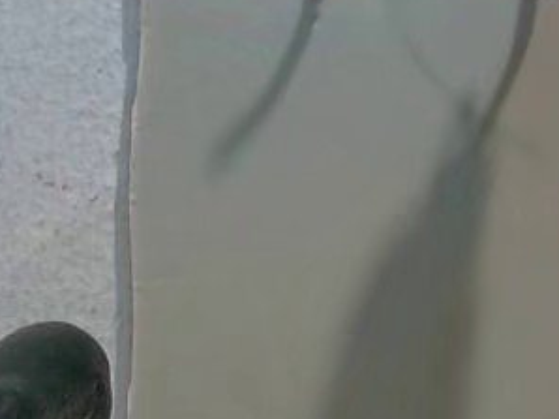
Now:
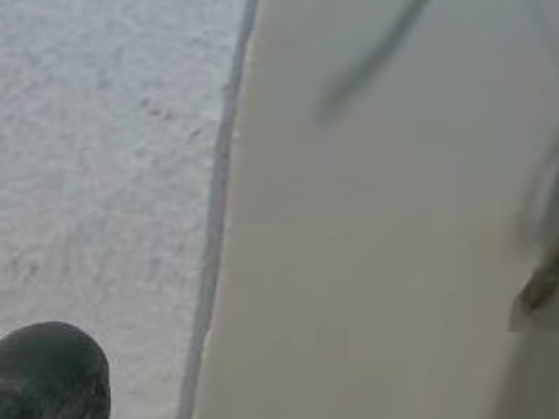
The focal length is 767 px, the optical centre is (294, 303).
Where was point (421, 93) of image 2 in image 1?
[308, 137]
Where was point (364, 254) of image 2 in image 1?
[274, 296]
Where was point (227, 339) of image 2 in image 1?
[150, 392]
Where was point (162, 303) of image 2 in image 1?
hidden
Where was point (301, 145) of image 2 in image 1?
[197, 200]
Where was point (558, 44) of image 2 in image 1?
[434, 77]
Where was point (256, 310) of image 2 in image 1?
[174, 362]
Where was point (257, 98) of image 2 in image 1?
[149, 160]
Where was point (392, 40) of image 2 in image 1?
[273, 91]
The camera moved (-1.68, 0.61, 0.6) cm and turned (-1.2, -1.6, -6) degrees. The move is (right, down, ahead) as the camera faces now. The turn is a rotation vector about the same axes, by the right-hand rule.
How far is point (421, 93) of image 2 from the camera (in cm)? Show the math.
Match in image 1: (308, 137)
Lens distortion: small
With the camera's turn undone = (308, 137) rotated by (1.2, 1.6, 6) degrees = (348, 123)
Disparity in x = 348 − 421 = -73 px
Pixels from centre = 348 − 294 = 54 px
Depth = (focal length × move right − pixels from centre × move ahead) / disparity = (767 × (-1.68) − 54 × 0.6) / (-73) = (-1288.56 − 32.4) / (-73) = -1320.96 / (-73) = 18.1 cm
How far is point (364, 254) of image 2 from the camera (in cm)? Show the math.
Match in image 1: (274, 296)
Lens distortion: small
With the camera's turn undone = (274, 296) rotated by (1.2, 1.6, 6) degrees = (297, 279)
Disparity in x = 297 − 364 = -67 px
Pixels from centre = 297 − 294 = 3 px
Depth = (focal length × move right − pixels from centre × move ahead) / disparity = (767 × (-1.68) − 3 × 0.6) / (-67) = (-1288.56 − 1.8) / (-67) = -1290.36 / (-67) = 19.3 cm
